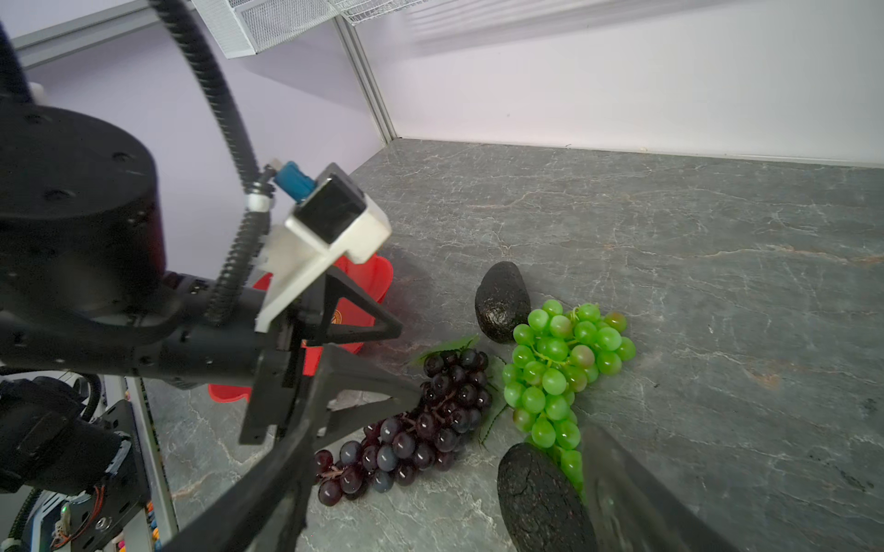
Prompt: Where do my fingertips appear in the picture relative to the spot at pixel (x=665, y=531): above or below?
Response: The fingertips appear above the spot at pixel (x=665, y=531) in the picture.

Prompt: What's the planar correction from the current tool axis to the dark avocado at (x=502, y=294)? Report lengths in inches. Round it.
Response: It's 2 in right and 3 in down in the gripper's frame.

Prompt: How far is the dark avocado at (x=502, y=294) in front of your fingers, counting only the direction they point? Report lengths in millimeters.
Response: Around 204 mm forward.

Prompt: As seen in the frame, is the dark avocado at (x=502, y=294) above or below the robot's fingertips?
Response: The dark avocado at (x=502, y=294) appears above the robot's fingertips in the frame.

